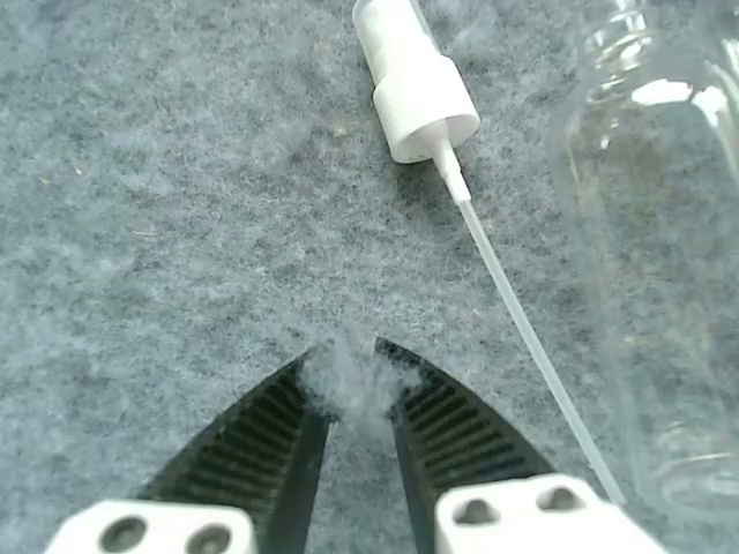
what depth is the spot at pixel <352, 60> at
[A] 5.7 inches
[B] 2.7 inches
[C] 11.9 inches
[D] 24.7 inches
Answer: A
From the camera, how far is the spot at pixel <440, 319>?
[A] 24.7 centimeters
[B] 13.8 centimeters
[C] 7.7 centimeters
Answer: B
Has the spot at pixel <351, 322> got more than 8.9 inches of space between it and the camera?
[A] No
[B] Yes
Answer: A
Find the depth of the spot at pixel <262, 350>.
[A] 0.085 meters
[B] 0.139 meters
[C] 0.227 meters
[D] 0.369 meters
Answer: B
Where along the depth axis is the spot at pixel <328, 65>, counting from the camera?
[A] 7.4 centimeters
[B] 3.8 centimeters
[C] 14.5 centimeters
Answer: C
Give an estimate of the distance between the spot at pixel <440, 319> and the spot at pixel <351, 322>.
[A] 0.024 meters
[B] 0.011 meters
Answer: A
